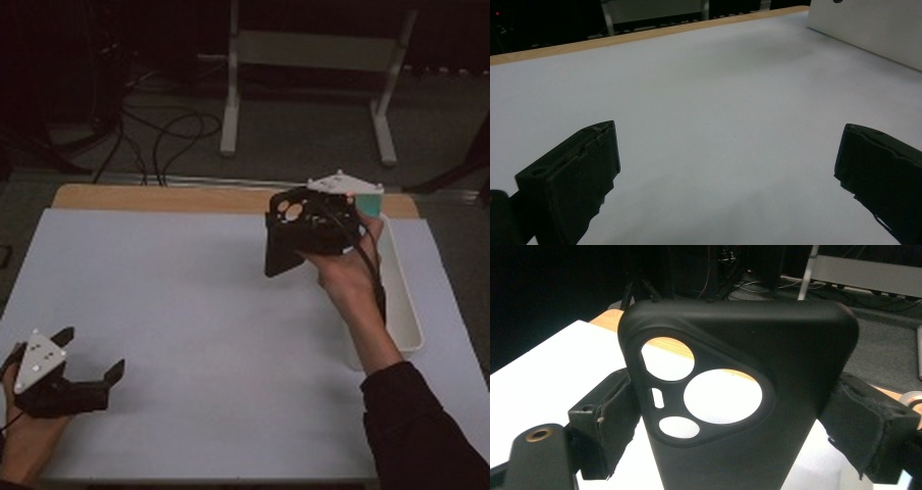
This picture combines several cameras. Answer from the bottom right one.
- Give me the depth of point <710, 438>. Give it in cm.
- About 9.2 centimetres
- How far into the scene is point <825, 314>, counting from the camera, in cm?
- About 6.5 centimetres
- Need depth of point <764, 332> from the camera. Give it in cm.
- About 6.7 centimetres
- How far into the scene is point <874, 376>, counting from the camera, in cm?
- About 117.8 centimetres
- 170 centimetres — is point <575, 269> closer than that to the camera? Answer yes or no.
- Yes
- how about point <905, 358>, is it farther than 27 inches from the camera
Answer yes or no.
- Yes
